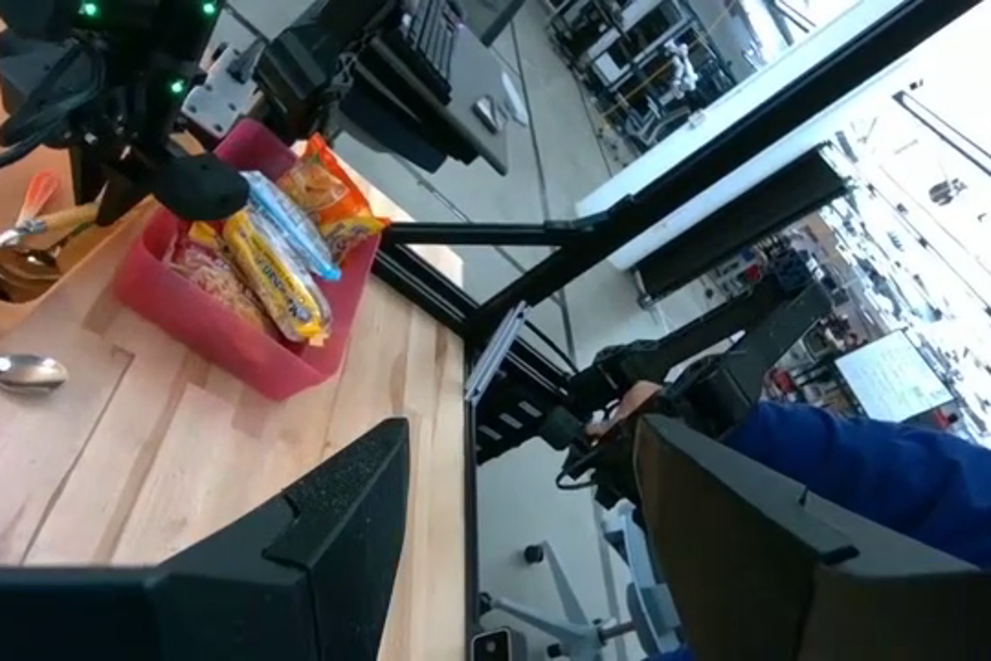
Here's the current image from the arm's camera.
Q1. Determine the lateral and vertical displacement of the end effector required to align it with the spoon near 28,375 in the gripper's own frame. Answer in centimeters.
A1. Move the gripper 30.0 centimeters to the left and 10.0 centimeters down.

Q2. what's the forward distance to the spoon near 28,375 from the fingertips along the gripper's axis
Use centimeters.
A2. Roughly 25.5 centimeters ahead of the tips.

